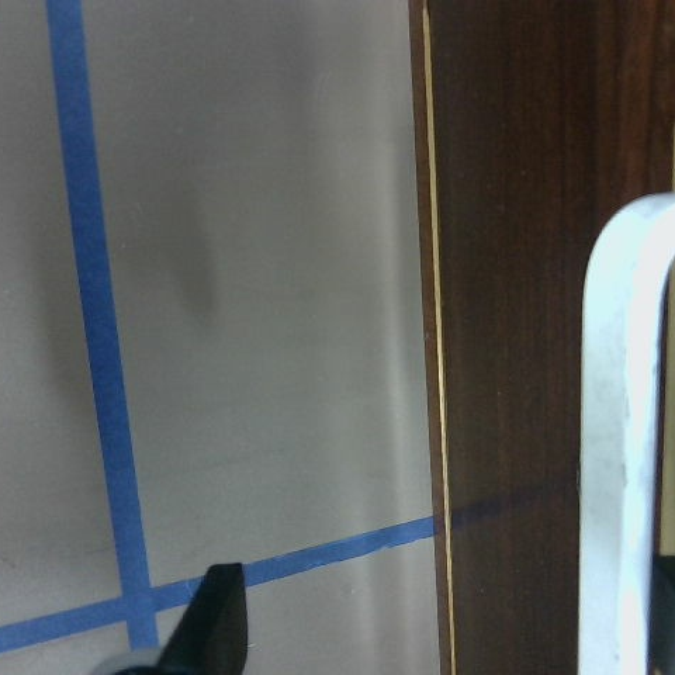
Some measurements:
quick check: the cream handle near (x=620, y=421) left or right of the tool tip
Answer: right
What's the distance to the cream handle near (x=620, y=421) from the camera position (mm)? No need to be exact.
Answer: 119
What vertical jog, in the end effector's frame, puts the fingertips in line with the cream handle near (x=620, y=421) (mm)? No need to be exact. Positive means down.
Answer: -47
